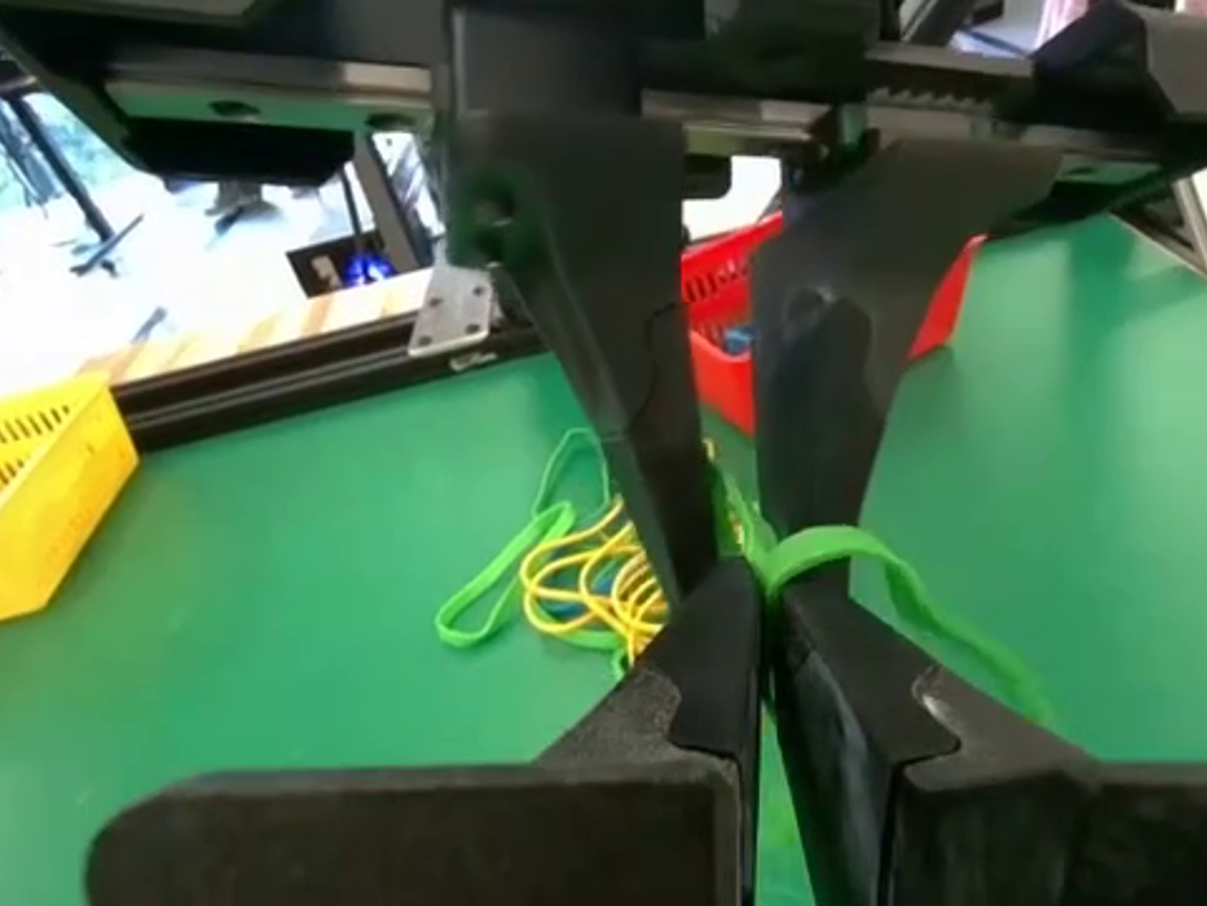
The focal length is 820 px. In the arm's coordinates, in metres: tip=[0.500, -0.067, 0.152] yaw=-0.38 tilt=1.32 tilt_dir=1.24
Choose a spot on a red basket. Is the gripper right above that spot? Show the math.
Red basket: at (712, 262)
Going straight down, the gripper lands: below the image
Gap right in the image ≈ -0.015 m
Gap up in the image ≈ 0.355 m
Image right, in the arm's axes = (cos(yaw), sin(yaw)) = (cos(-0.38), sin(-0.38)) = (0.929, -0.371)
Image up, in the arm's axes = (-sin(yaw), cos(yaw)) = (0.371, 0.929)
Move = gap right · image right + gap up · image up = -0.015 · (0.929, -0.371) + 0.355 · (0.371, 0.929) = (0.118, 0.335) m
Target = tip + move = (0.500, -0.067) + (0.118, 0.335) = (0.618, 0.268) m
Distance to move = √(0.118² + 0.335²) = 0.355 m
Lined up (within 0.02 m)? 0.355 ≥ 0.02, so no
